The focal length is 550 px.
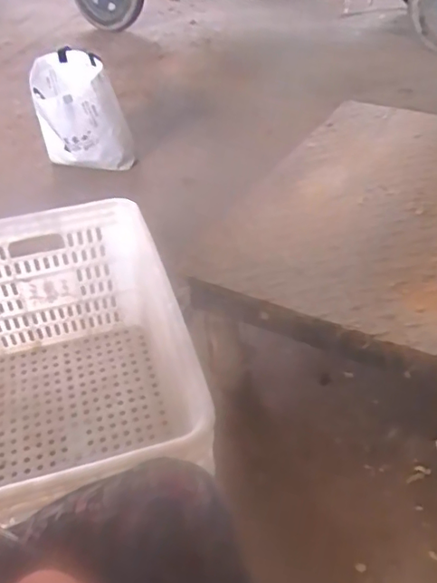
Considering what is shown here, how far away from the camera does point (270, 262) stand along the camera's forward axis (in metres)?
0.875

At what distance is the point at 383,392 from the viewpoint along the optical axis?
94.4 cm

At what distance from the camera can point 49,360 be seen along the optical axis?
102.3 cm

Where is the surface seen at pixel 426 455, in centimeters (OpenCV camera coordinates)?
(31.6, 24.9, 84.4)

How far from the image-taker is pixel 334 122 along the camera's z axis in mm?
1305

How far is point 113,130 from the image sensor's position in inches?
60.33

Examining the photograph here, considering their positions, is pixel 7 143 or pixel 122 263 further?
pixel 7 143

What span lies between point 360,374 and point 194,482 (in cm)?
69.4

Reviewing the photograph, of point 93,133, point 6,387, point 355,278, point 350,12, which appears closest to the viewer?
point 355,278

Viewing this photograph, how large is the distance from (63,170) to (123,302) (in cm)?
80.4

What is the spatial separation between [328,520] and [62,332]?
572 millimetres

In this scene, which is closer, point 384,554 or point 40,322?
point 384,554

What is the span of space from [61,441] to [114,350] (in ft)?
0.669

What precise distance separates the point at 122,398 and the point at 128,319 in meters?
0.171

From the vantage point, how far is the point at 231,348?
928 millimetres

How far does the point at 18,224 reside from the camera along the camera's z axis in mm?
895

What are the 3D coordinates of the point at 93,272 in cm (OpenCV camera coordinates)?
(-22.1, -3.3, 98.2)

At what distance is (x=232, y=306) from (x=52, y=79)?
0.997 m

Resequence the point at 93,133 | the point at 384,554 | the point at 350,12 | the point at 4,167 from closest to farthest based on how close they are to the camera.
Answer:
the point at 384,554, the point at 93,133, the point at 4,167, the point at 350,12

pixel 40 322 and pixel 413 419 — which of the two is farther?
pixel 40 322

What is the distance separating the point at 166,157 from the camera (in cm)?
155.3

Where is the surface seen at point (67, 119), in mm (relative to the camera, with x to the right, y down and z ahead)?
(-400, -456, 1460)

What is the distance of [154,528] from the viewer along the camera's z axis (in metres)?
0.303
